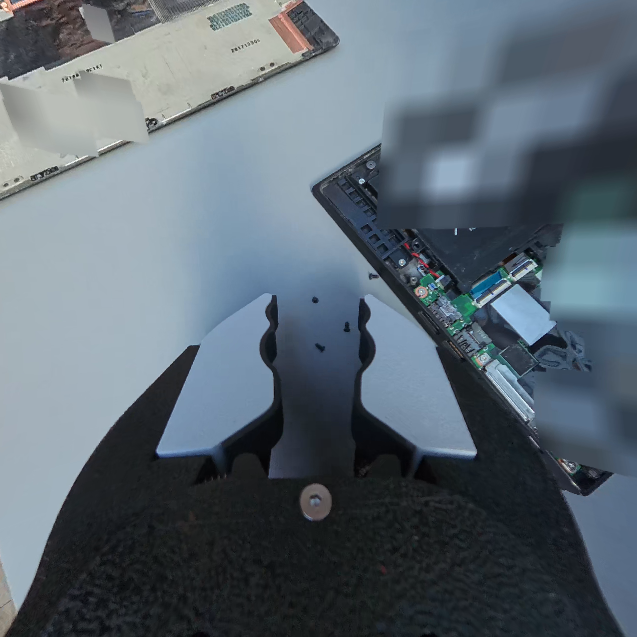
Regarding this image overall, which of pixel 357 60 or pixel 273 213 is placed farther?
pixel 357 60

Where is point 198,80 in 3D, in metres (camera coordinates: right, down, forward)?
(-0.093, -0.184, 0.207)

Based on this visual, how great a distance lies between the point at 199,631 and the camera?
0.118 ft

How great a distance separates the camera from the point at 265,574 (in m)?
0.04

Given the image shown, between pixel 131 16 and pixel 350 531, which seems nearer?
pixel 350 531

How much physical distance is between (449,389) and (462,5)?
0.32 meters

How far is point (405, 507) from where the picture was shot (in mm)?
48

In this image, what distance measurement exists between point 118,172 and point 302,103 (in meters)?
0.14

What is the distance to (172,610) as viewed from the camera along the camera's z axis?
3.8 cm

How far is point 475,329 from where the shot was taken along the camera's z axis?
142mm

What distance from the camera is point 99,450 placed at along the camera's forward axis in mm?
61

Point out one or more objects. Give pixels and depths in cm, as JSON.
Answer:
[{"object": "single screw", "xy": [373, 275], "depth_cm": 16.3}, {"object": "detached bottom cover", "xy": [193, 69], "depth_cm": 21.1}, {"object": "grey table", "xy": [138, 275], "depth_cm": 17.1}]

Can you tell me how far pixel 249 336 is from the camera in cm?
9.6

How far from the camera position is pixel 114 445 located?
6.2 centimetres

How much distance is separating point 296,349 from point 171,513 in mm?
110

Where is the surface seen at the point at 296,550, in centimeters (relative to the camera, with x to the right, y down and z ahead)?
(-0.4, 3.7, 4.3)

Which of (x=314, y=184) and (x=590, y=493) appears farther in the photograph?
(x=314, y=184)

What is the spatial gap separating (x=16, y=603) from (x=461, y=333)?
0.26 metres
